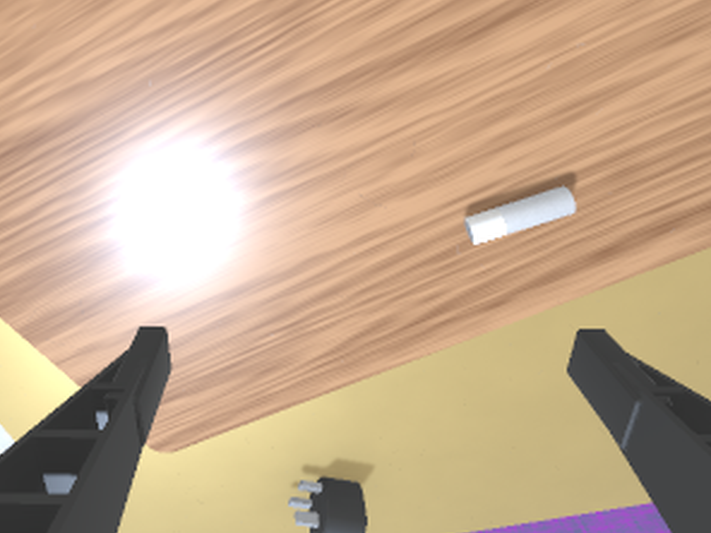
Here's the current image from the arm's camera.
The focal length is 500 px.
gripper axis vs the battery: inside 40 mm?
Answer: No
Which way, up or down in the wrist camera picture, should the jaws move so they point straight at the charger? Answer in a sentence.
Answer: Move the hand down.
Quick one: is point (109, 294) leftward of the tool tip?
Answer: Yes
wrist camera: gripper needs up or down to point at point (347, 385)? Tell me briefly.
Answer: Looks like down.
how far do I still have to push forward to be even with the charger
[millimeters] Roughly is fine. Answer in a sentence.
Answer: The charger is 133 mm ahead.
